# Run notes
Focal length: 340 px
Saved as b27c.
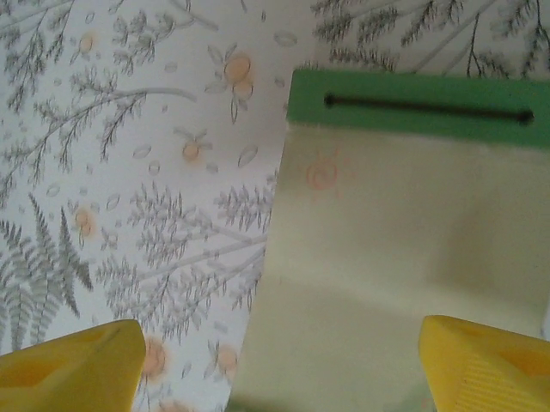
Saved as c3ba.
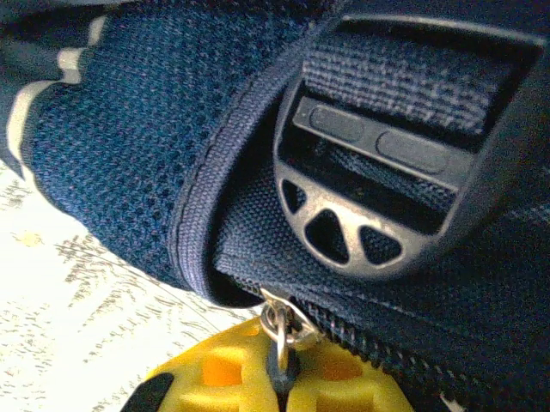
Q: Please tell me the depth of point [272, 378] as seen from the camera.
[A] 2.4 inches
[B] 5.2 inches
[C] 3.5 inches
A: [A]
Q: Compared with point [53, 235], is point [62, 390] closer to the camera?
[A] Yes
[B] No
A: [A]
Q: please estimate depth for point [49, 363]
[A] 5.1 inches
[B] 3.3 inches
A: [A]
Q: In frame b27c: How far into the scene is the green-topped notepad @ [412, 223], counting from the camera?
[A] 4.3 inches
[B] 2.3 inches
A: [A]
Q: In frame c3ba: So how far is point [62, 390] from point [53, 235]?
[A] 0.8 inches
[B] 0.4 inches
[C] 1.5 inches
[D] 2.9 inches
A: [D]
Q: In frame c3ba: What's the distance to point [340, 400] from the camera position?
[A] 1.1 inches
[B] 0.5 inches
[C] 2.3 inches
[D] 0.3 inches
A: [C]
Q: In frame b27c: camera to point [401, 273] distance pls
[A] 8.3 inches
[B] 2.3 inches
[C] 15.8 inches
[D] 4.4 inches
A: [D]
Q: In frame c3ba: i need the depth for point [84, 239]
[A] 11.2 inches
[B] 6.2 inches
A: [B]
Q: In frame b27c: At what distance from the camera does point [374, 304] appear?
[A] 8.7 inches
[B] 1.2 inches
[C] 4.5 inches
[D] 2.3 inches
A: [C]
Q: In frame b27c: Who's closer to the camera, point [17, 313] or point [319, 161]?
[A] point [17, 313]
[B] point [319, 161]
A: [B]
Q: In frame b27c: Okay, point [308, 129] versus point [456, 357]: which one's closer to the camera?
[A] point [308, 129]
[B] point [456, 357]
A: [B]
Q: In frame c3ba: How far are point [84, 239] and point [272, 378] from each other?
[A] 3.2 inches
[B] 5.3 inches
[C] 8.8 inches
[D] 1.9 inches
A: [B]
